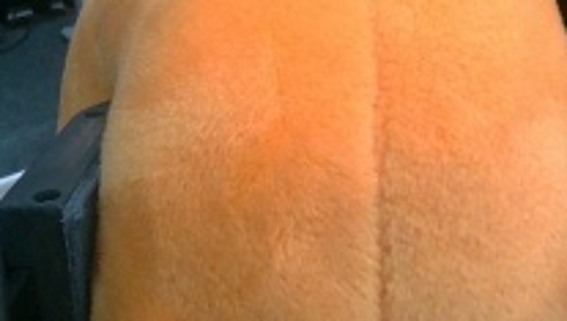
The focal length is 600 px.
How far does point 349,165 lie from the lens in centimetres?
6.3

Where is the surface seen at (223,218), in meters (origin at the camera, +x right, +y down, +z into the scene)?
(-0.007, 0.006, 0.065)

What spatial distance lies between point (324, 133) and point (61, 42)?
6.824ft

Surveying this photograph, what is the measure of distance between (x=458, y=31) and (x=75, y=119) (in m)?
0.058

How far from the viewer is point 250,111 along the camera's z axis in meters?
0.065

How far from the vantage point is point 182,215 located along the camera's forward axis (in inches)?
2.60

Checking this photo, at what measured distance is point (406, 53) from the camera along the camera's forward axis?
65 millimetres

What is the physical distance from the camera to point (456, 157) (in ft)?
0.211

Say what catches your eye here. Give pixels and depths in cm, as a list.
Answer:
- plush (330, 163): 6.3 cm

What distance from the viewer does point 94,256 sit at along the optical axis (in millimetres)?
75

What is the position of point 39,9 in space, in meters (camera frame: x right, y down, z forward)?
(-0.878, -0.543, 2.082)

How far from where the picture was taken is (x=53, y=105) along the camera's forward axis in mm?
1674

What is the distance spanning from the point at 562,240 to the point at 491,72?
21 mm

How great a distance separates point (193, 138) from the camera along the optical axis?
66mm
